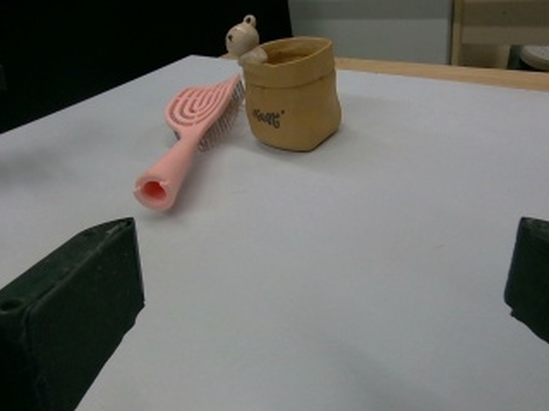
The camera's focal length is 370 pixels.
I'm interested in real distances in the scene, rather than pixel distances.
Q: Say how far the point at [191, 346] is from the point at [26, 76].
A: 1.331 m
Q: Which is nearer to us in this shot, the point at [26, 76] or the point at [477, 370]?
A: the point at [477, 370]
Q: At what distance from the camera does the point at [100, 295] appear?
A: 0.077 m
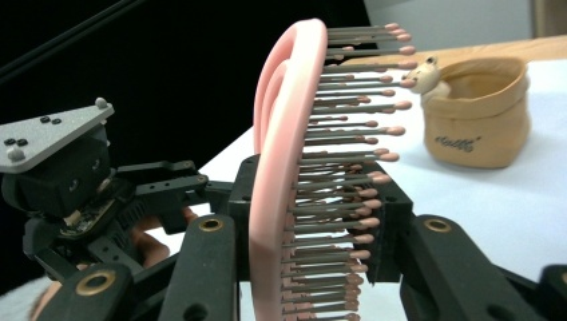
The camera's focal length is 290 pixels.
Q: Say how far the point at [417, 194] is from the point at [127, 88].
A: 1.164 m
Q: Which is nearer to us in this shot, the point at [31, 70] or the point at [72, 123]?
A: the point at [72, 123]
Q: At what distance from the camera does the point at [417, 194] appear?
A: 0.274 m
